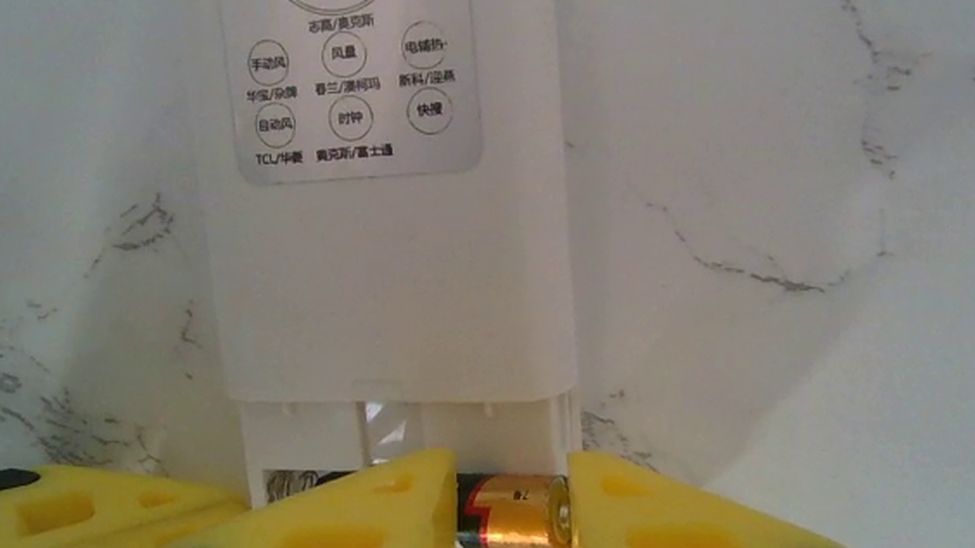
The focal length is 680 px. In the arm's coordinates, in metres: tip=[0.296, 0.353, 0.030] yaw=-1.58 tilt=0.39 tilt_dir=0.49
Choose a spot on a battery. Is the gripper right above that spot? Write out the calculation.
Battery: pixel (512, 514)
Where the gripper would land: (508, 481)
Error right in the picture ≈ 0.001 m
Error up in the picture ≈ -0.004 m
Picture right, in the arm's axes = (cos(yaw), sin(yaw)) = (cos(-1.58), sin(-1.58)) = (-0.009, -1.000)
Picture up, in the arm's axes = (-sin(yaw), cos(yaw)) = (1.000, -0.009)
Move = error right × picture right + error up × picture up = 0.001 × (-0.009, -1.000) + (-0.004) × (1.000, -0.009) = (-0.004, -0.001) m
New position = tip + move = (0.296, 0.353) + (-0.004, -0.001) = (0.292, 0.352) m
Distance to move = √((-0.004)² + (-0.001)²) = 0.004 m
Lined up (within 0.02 m)? 0.004 < 0.02, so yes
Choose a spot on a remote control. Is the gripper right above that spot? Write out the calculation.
Remote control: pixel (469, 251)
Where the gripper would land: (508, 481)
Error right in the picture ≈ -0.005 m
Error up in the picture ≈ 0.032 m
Picture right, in the arm's axes = (cos(yaw), sin(yaw)) = (cos(-1.58), sin(-1.58)) = (-0.009, -1.000)
Picture up, in the arm's axes = (-sin(yaw), cos(yaw)) = (1.000, -0.009)
Move = error right × picture right + error up × picture up = -0.005 × (-0.009, -1.000) + 0.032 × (1.000, -0.009) = (0.032, 0.005) m
New position = tip + move = (0.296, 0.353) + (0.032, 0.005) = (0.328, 0.358) m
Distance to move = √(0.032² + 0.005²) = 0.032 m
Lined up (within 0.02 m)? 0.032 ≥ 0.02, so no
